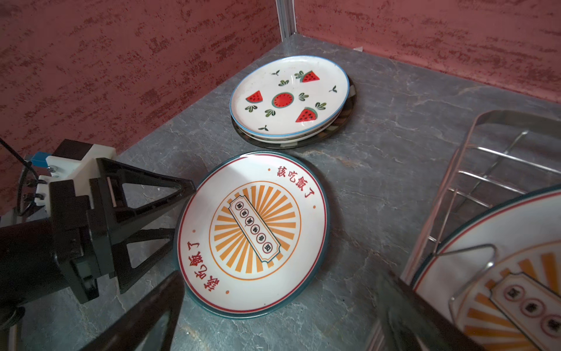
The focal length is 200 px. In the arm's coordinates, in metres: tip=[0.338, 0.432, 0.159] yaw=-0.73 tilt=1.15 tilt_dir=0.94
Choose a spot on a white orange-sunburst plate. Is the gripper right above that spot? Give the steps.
White orange-sunburst plate: at (242, 285)
Going straight down, the gripper lands at: (304, 312)
Offset right in the image ≈ -0.065 m
Offset up in the image ≈ 0.023 m
Image right, in the arm's axes = (cos(yaw), sin(yaw)) = (cos(-0.73), sin(-0.73)) = (0.745, -0.667)
Image up, in the arm's axes = (-sin(yaw), cos(yaw)) = (0.667, 0.745)
Move = offset right × image right + offset up × image up = -0.065 × (0.745, -0.667) + 0.023 × (0.667, 0.745) = (-0.033, 0.060) m
Target = tip + move = (0.338, 0.432) + (-0.033, 0.060) = (0.305, 0.492) m
Length of the move = √((-0.033)² + 0.060²) = 0.068 m
Lined up (within 0.02 m)? 0.068 ≥ 0.02, so no
